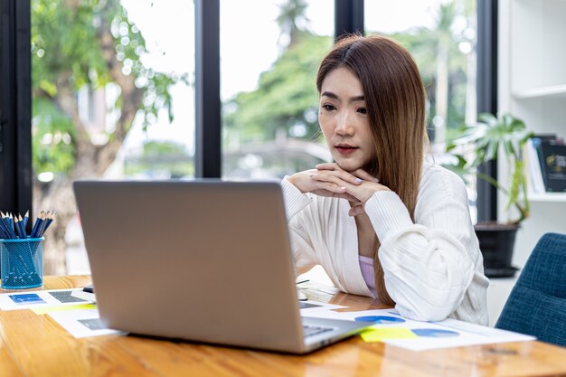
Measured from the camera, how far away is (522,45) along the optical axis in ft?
10.0

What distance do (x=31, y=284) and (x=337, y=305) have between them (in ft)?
2.29

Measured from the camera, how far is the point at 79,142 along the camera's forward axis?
4562mm

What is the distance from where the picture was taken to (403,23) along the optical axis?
3512 millimetres

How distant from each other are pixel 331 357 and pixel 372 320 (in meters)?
0.27

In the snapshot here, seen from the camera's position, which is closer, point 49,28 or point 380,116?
point 380,116

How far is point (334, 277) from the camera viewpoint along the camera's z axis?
5.22 ft

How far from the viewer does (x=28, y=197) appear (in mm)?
2387

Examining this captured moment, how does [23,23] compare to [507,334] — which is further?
[23,23]

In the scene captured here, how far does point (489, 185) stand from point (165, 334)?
8.11ft

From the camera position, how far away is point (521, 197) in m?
2.95

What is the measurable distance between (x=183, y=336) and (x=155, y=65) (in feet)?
7.17

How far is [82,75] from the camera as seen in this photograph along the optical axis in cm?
448

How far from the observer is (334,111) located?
1.58m

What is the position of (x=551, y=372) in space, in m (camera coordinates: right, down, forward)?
(0.33, 0.23, 0.86)

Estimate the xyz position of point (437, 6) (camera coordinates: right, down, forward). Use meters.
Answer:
(0.90, -1.06, 4.11)

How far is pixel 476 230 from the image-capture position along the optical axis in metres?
2.68

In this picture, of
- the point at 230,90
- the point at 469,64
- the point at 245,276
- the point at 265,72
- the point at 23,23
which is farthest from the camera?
the point at 265,72

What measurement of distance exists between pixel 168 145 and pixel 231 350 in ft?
23.3

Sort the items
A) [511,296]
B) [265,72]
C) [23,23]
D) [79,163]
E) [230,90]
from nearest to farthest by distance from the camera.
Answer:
[511,296], [23,23], [230,90], [79,163], [265,72]

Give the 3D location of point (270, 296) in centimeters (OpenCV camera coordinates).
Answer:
(-2, 14, 91)

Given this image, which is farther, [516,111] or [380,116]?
[516,111]

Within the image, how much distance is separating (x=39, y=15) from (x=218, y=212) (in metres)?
3.14
